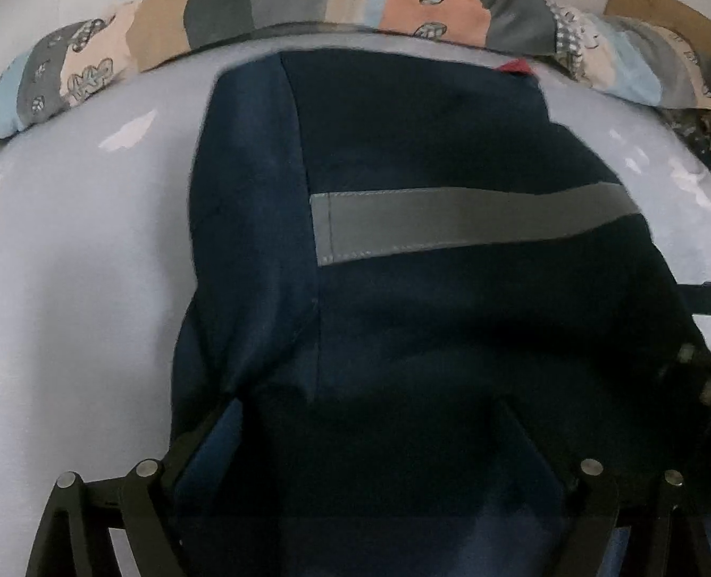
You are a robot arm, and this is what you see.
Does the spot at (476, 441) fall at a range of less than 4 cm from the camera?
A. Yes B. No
B. No
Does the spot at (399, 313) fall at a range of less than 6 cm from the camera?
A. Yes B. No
B. No
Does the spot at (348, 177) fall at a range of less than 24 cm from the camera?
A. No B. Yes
B. Yes
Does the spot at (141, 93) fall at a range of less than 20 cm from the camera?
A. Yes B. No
B. No
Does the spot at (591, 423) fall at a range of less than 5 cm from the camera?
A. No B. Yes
A. No
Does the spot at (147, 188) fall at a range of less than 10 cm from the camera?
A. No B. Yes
A. No
